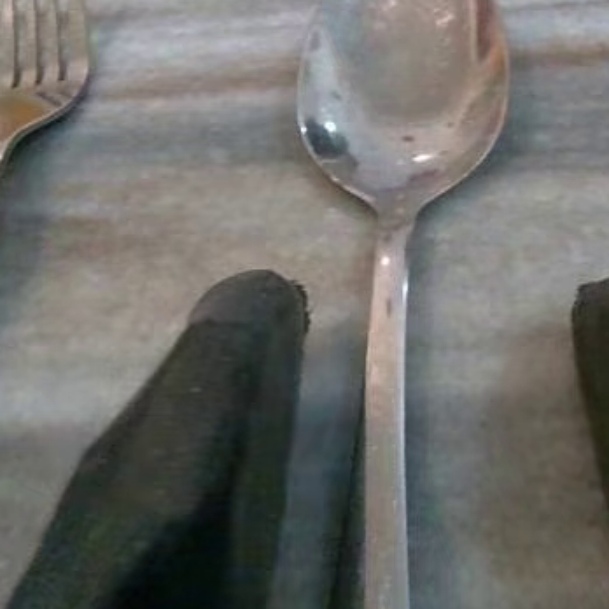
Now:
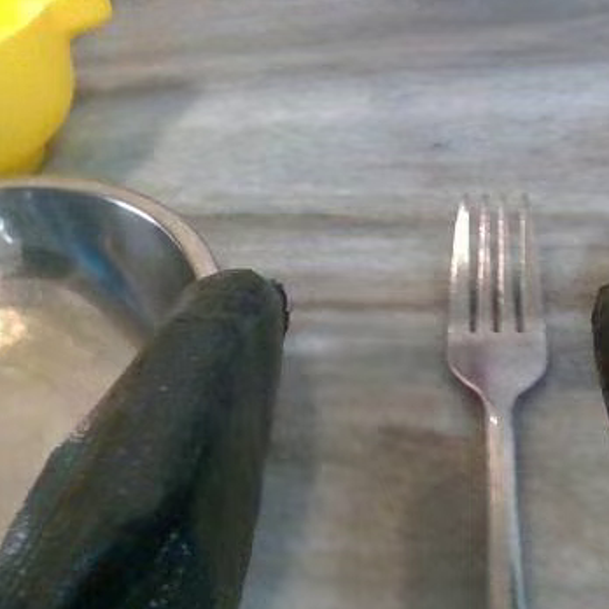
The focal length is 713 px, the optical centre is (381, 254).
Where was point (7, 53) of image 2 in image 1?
out of view
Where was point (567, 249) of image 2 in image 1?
[291, 28]
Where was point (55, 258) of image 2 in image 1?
out of view
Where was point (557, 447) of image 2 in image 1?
[201, 224]
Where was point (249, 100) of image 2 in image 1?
out of view
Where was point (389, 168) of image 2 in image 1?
out of view
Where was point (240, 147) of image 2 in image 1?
out of view
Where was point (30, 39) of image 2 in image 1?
out of view
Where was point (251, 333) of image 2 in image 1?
on the gripper
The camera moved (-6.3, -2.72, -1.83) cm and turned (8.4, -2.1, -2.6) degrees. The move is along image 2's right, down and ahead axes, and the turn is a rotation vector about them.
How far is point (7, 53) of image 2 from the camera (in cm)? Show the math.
Match in image 1: out of view, so can't triangulate
Estimated depth: about 20.6 cm
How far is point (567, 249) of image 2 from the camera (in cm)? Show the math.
Match in image 1: (291, 28)
Lens distortion: small
Corrected for the turn = (291, 28) rotated by (-8.4, 2.1, 2.6) degrees = (328, 136)
Parallax in x = 328 - 567 = -239 px
Pixels from centre = 328 - 381 = -53 px
Depth = (focal length * move right - pixels from centre * move ahead) / parallax = (713 * (-6.3) - (-53) * (-1.83)) / (-239) = (-4491.9 - 96.99) / (-239) = -4588.89 / (-239) = 19.2 cm
